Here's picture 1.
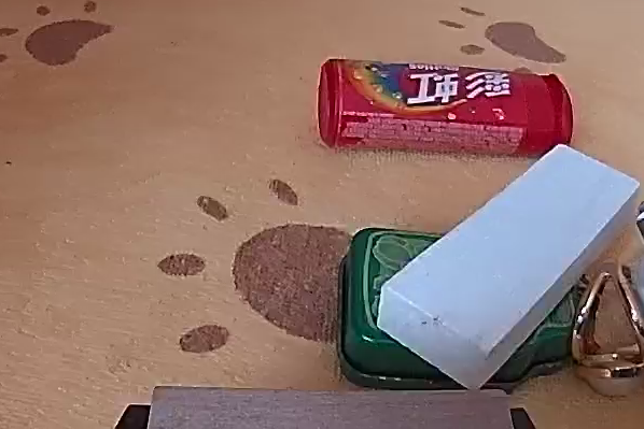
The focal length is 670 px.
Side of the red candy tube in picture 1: right.
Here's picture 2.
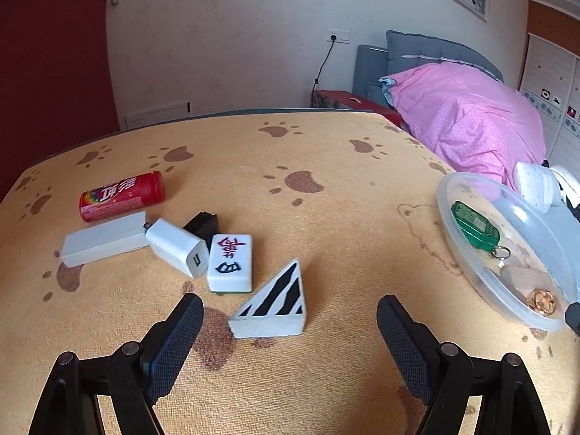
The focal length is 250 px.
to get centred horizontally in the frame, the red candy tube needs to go right.
